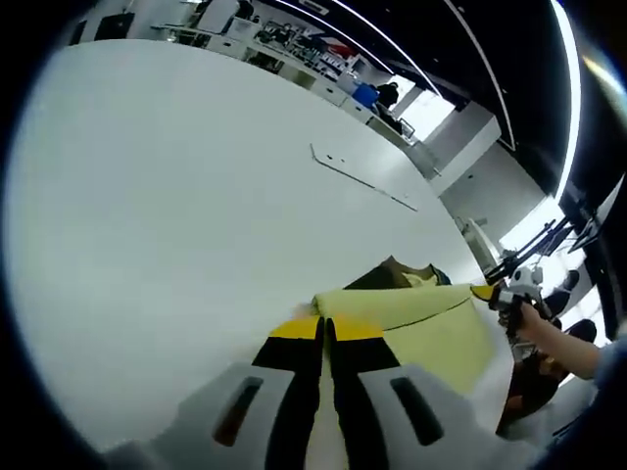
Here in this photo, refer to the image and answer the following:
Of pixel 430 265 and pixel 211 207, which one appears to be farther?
pixel 430 265

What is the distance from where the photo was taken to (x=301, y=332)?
0.09 metres

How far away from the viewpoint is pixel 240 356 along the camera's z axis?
92mm

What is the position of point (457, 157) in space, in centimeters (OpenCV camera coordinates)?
(267.3, -145.7, 331.5)

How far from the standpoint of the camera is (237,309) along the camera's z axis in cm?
10.9

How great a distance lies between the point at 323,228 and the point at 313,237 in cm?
2.1

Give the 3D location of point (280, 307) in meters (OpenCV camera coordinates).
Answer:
(-0.028, 0.051, 0.127)

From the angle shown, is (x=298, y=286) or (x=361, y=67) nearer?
(x=298, y=286)

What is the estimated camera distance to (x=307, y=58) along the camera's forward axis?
3.91 meters

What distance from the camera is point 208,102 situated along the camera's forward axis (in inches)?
9.17

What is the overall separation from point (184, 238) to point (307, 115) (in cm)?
42.9

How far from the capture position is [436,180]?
12.250 feet

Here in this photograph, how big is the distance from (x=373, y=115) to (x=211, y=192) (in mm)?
2471

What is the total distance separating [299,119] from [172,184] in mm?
324

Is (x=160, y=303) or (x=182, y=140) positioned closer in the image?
(x=160, y=303)

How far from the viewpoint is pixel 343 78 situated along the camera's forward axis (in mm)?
2219

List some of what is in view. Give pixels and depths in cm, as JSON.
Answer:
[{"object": "thin flat strip", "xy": [349, 174], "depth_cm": 33.1}, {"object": "yellow garment", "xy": [424, 326], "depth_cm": 18.3}, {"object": "white worktop", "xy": [167, 215], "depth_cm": 11.3}]

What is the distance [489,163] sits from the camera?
3533 millimetres
